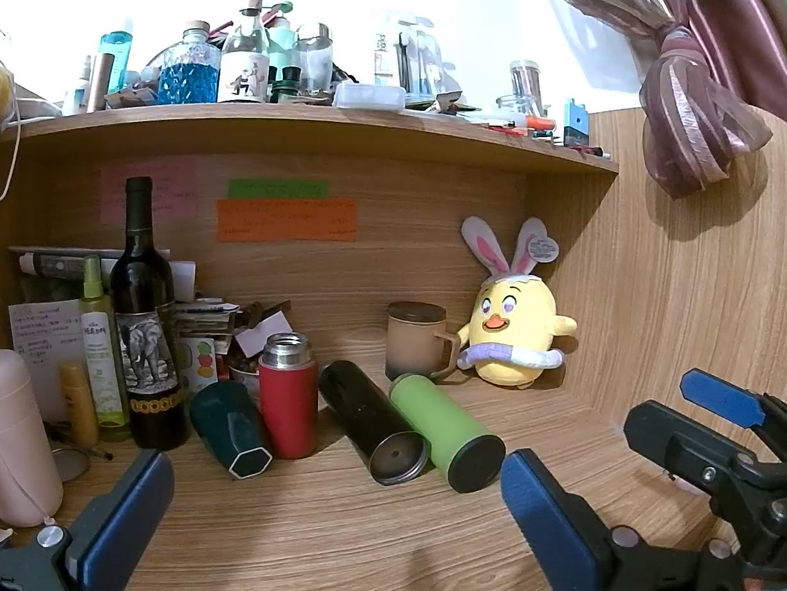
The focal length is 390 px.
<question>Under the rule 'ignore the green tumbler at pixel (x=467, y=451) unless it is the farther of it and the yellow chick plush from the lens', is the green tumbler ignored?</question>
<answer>Yes.</answer>
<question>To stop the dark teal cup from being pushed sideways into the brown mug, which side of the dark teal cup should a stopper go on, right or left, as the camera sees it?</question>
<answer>Right.</answer>
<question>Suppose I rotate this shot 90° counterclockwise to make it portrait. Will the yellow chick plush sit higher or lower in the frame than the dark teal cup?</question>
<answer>Higher.</answer>
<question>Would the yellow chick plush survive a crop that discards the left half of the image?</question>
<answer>Yes.</answer>
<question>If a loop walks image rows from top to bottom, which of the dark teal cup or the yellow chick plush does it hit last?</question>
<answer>The dark teal cup.</answer>
